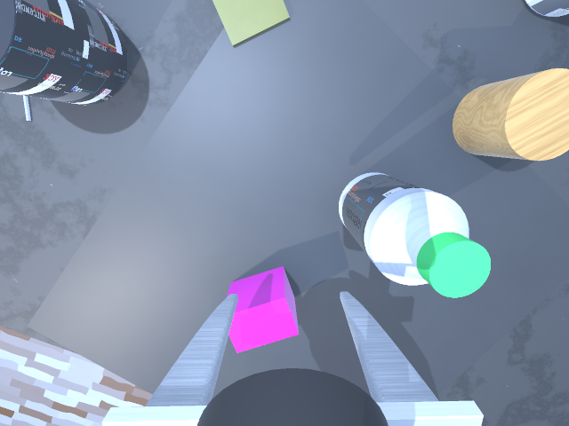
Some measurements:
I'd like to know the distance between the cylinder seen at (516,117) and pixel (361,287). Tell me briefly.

About 186 mm apart.

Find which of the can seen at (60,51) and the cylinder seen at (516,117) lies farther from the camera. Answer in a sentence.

The cylinder is deeper.

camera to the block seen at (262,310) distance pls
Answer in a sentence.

The block seen at (262,310) sits about 228 mm away.

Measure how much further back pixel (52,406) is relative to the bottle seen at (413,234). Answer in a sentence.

Pixel (52,406) sits 967 mm further back.

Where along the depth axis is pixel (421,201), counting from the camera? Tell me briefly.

165 mm, roughly.

